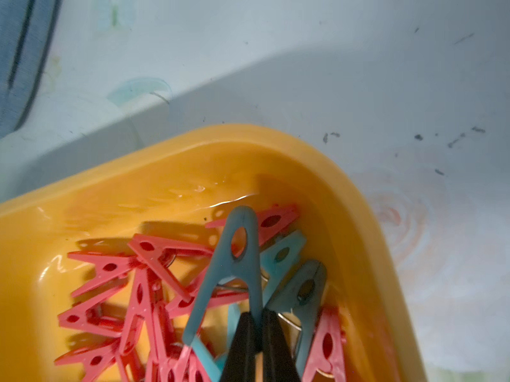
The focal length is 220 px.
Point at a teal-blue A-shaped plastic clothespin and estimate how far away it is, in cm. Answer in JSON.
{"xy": [296, 299], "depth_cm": 11.4}
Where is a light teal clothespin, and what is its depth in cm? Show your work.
Pixel: (275, 265)
Opposite edges: (261, 252), (288, 272)
Size in the image = √((288 - 261)² + (272 - 252)²) = 34 px
True size ≈ 1.7 cm
Depth = focal length × true size / size in the image = 220 × 1.7 / 34 = 11.0 cm
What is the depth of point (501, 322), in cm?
10.6
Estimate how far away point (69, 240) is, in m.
0.16
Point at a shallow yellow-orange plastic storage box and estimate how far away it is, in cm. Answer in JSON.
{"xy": [177, 185], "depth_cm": 11.8}
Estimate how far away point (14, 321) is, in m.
0.15
